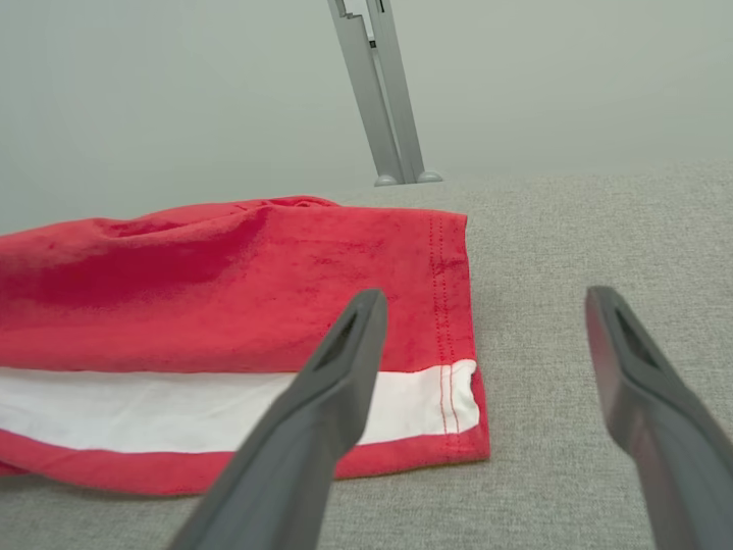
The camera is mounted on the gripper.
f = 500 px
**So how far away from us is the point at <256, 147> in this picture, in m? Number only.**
0.836

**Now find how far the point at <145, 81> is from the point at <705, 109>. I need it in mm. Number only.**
815

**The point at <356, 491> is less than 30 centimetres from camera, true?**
Yes

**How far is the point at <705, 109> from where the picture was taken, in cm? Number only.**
60.5

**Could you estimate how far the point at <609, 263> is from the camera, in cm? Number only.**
28.4

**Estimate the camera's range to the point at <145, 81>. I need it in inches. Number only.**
32.2

